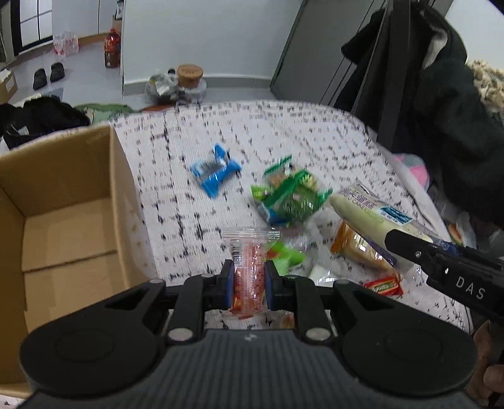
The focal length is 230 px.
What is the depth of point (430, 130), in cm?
31.7
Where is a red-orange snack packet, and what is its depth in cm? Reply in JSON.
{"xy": [389, 286], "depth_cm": 23.3}
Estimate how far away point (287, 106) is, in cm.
40.4
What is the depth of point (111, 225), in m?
0.214
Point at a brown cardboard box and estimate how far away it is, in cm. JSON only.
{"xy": [74, 247], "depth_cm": 19.0}
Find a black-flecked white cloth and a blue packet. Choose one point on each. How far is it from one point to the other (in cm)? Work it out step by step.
Black-flecked white cloth: pixel (324, 139), depth ≈ 37.4 cm
Blue packet: pixel (210, 172), depth ≈ 26.2 cm
Offset in the image plane ≈ 19.0 cm
Depth offset = 37.4 - 26.2 = 11.2 cm
Distance = √(offset in the image plane² + depth offset²) = √(19.0² + 11.2²) = 22.1 cm
